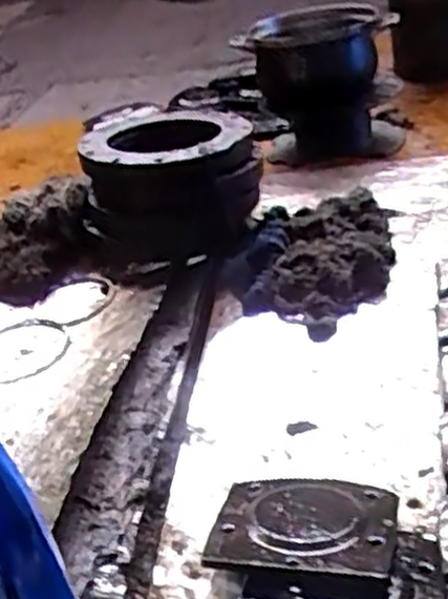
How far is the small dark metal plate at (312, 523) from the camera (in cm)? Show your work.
Endpoints: (216, 519), (397, 532)
Real size ≈ 16.2 cm
Size in the image = sqrt((397 - 216)^2 + (532 - 519)^2) = 181 px
Focal length ≈ 800 px
Depth = focal length * real size / size in the image = 800 * 16.2 / 181 = 71.6 cm
